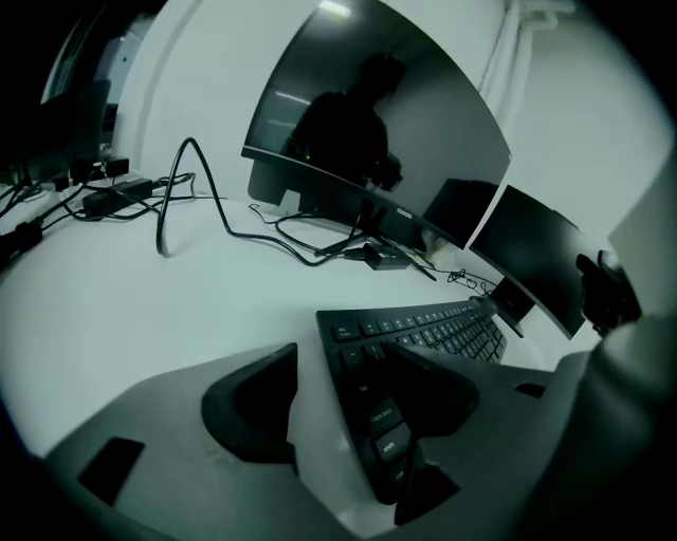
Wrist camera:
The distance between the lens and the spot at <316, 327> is 139 millimeters.
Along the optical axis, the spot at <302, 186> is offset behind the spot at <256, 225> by 62 millimeters.
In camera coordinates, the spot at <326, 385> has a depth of 98 millimeters.
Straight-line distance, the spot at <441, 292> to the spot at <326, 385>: 348 millimeters.
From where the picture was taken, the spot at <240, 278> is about 146 millimeters away.
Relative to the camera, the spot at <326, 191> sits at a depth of 331 millimeters.
